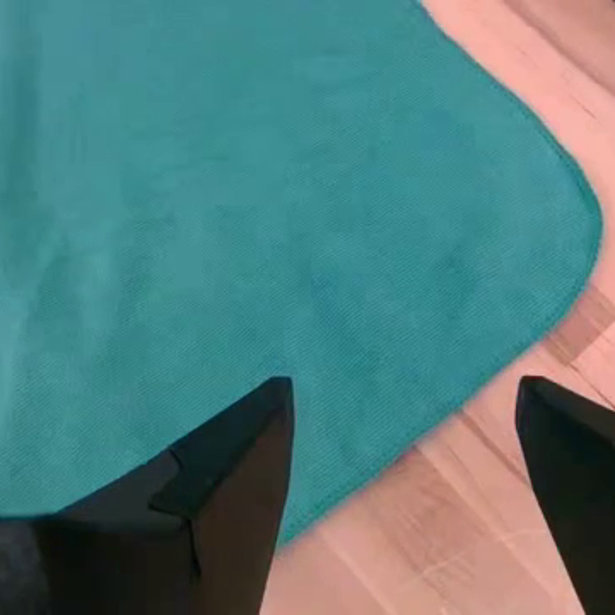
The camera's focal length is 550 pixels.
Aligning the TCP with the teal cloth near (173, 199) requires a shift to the left.
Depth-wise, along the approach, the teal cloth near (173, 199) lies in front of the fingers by 12.7 centimetres.
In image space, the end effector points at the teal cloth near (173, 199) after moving up.
